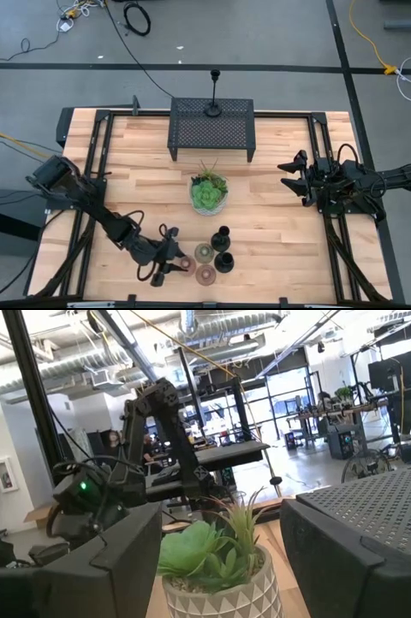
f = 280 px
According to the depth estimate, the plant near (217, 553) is 0.31 metres from the camera.
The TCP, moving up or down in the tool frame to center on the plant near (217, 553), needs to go 0.15 metres down.
